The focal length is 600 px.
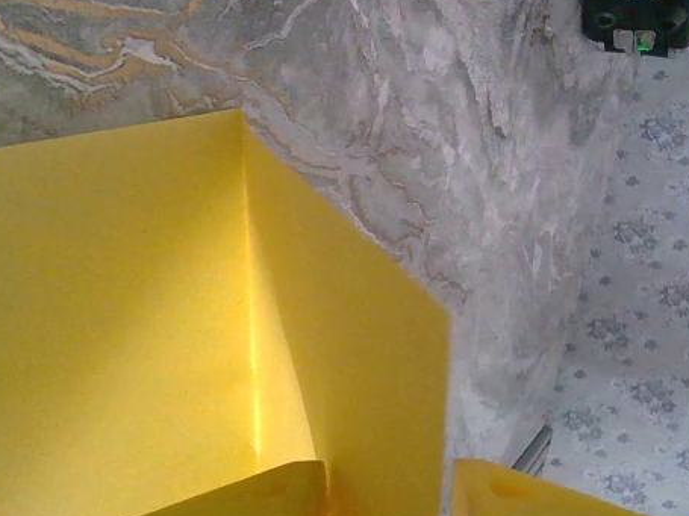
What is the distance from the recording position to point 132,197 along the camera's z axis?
4.33 inches

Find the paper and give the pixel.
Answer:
(114, 330)

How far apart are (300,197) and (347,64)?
0.212 ft

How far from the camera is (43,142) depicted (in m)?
0.094

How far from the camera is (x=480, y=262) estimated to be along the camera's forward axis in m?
0.297

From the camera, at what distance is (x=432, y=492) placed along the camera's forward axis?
0.219 feet

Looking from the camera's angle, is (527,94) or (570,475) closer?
(527,94)

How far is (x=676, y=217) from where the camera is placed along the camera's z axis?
2.046 ft

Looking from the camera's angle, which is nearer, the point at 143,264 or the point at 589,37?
the point at 143,264

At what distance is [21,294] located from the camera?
0.320 feet

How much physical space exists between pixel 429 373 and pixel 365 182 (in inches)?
4.65

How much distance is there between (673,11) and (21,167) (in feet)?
1.070

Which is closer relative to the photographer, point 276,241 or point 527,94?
point 276,241

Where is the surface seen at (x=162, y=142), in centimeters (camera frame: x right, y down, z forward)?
(-3.4, -2.1, 11.3)

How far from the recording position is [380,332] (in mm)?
79

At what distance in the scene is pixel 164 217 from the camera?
0.383ft

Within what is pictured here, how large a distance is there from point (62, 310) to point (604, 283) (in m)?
0.663

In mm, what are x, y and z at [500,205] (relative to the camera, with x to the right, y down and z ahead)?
(80, -27, 300)
